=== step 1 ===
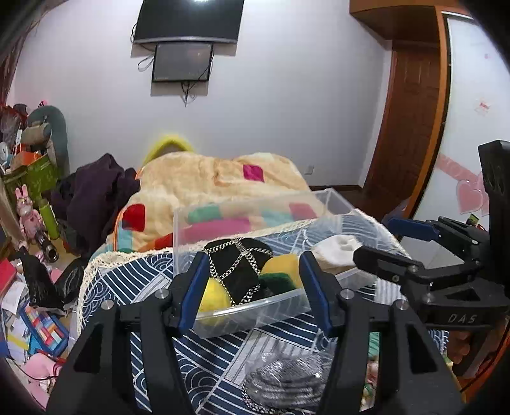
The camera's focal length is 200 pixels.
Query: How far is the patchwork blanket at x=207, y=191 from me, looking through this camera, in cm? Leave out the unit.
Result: 63.6
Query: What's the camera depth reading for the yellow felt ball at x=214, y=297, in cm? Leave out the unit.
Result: 16.1
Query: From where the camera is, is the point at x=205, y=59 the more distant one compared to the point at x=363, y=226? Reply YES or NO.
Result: YES
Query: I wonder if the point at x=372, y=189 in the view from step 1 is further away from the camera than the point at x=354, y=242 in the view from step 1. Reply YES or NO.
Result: YES
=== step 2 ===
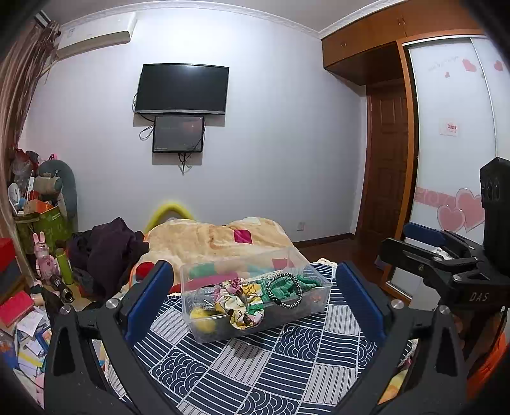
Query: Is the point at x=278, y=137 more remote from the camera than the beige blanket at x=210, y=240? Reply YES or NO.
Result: YES
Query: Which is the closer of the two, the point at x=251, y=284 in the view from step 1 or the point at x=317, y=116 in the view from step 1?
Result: point at x=251, y=284 in the view from step 1
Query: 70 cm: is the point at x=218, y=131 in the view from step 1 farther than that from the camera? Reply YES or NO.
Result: YES
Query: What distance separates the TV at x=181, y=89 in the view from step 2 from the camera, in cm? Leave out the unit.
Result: 124.4
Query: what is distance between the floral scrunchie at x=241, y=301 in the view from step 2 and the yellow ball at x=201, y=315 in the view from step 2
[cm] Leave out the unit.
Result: 7.2
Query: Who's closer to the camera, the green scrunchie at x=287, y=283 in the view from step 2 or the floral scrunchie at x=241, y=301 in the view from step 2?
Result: floral scrunchie
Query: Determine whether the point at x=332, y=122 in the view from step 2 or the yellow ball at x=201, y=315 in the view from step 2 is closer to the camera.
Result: yellow ball at x=201, y=315 in the view from step 2
